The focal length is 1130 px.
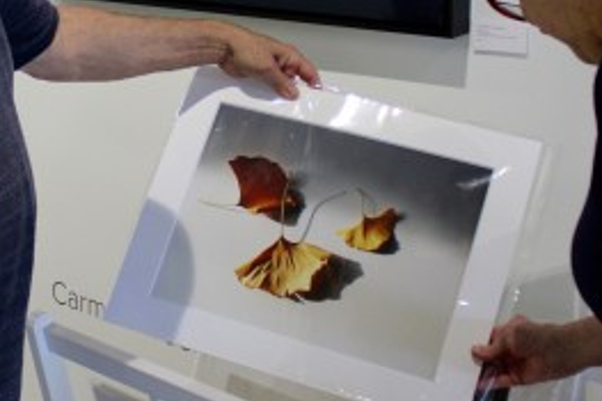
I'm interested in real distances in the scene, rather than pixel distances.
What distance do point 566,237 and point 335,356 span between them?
430 mm

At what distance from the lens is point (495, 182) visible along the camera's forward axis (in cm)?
137

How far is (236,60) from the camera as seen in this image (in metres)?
1.57

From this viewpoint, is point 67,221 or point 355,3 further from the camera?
point 67,221

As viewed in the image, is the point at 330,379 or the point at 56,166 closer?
the point at 330,379

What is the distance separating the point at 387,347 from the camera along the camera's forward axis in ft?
4.55

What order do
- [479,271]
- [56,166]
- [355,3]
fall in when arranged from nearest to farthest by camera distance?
[479,271] < [355,3] < [56,166]

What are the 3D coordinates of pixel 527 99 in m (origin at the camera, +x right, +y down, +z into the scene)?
(0.31, -0.14, 1.63)

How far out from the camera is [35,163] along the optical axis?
2.33 m

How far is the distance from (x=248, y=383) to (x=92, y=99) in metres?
0.66

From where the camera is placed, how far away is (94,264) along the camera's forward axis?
2.28 meters

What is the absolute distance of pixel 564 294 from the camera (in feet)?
5.48

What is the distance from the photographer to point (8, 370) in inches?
56.9

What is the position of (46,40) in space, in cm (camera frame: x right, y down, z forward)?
(-37, -24, 163)

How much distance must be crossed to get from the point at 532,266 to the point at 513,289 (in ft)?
0.94

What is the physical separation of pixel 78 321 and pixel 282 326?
101 cm

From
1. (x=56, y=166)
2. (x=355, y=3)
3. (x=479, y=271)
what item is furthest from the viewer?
(x=56, y=166)

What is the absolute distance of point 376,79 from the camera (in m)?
1.78

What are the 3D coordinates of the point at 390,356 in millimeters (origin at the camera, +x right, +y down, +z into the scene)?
(102, 181, 1377)

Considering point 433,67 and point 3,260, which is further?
point 433,67

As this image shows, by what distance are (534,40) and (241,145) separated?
16.7 inches

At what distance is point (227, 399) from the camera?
49.9 inches

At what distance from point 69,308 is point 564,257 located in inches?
43.2
